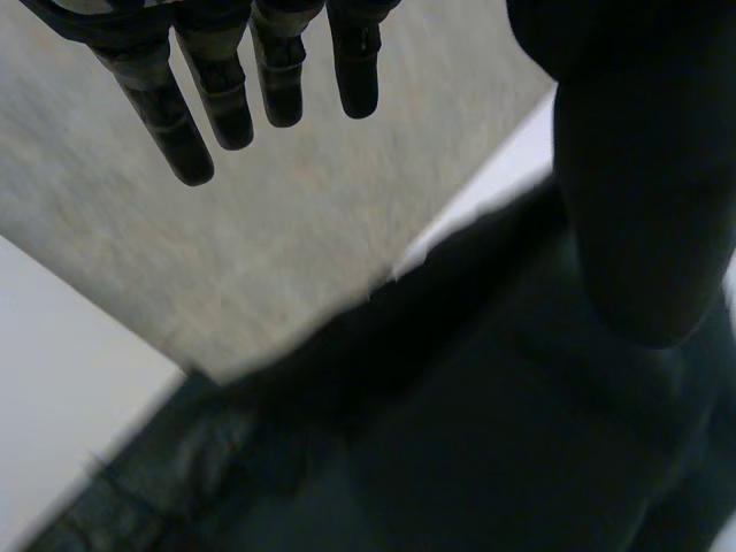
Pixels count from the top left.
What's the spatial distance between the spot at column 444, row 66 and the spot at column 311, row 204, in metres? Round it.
0.23 metres

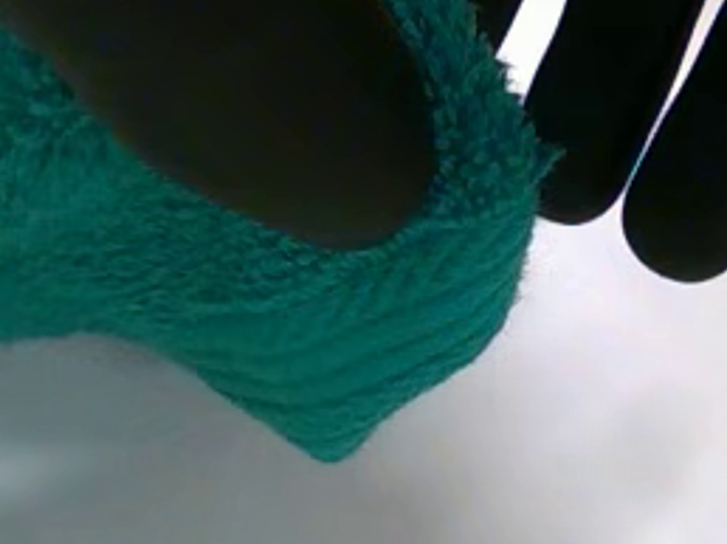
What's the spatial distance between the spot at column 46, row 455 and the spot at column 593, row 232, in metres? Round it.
0.20 metres

